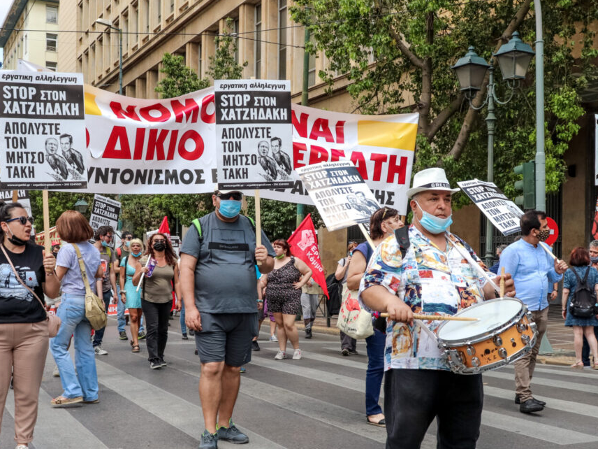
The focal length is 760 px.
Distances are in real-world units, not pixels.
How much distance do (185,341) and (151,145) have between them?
211 inches

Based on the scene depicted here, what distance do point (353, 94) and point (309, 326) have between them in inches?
199

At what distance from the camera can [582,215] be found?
69.1 feet

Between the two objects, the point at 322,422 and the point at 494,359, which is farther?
the point at 322,422

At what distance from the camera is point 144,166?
945 cm

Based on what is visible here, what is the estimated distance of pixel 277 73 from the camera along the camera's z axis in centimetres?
3029

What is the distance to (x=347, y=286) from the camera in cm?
631

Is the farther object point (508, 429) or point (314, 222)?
point (314, 222)

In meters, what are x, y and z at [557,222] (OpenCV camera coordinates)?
(7.55, -0.05, 22.13)

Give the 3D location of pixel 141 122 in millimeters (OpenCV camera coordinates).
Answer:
(-1991, -1294, 9547)

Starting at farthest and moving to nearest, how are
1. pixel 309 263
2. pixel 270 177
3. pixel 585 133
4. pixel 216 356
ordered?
pixel 585 133, pixel 309 263, pixel 270 177, pixel 216 356

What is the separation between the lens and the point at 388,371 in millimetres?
4368

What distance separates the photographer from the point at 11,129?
7183 millimetres

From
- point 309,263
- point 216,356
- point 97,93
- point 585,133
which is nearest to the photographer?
point 216,356

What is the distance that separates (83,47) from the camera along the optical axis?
190ft

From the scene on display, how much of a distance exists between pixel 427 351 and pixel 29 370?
9.69ft

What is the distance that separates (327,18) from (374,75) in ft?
7.01

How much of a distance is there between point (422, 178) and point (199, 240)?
7.39 feet

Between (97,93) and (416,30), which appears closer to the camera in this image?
(97,93)

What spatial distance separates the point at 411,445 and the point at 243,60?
29135 millimetres

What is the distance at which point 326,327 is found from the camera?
17350 mm

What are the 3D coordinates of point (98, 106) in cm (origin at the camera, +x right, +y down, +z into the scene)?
(-249, -147, 940)

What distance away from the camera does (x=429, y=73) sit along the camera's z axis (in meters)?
15.5
